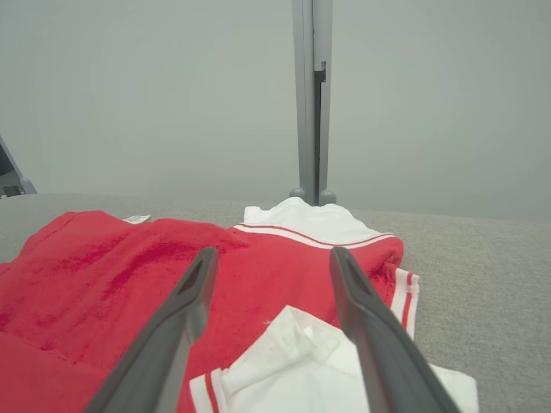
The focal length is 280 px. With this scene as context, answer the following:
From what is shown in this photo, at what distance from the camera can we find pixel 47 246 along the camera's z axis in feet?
0.87

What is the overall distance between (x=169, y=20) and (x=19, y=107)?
59.6cm

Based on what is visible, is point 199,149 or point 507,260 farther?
point 199,149

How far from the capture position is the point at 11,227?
14.75 inches

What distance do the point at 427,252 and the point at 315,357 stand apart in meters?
0.17

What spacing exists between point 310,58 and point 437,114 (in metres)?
0.26

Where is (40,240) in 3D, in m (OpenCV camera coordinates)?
(-0.250, 0.035, 0.286)

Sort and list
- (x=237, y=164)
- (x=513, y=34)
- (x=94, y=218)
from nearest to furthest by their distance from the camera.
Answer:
(x=94, y=218), (x=513, y=34), (x=237, y=164)

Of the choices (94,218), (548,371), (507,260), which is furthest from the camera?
(94,218)

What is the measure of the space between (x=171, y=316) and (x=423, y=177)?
63.4cm

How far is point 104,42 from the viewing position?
66.3cm

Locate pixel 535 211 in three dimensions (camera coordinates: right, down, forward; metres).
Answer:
(0.521, 0.010, 0.566)

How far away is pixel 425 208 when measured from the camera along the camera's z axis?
2.075 ft

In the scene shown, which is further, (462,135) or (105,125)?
(105,125)

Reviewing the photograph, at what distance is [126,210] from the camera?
15.23 inches

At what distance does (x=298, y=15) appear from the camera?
54.4cm

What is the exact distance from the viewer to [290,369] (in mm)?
146

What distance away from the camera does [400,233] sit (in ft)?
0.96

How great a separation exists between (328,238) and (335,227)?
0.03m

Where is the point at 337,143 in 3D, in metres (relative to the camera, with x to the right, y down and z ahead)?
(0.131, -0.135, 0.626)

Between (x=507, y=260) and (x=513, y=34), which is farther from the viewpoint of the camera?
(x=513, y=34)

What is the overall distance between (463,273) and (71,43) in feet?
3.00

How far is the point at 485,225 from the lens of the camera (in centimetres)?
30.7
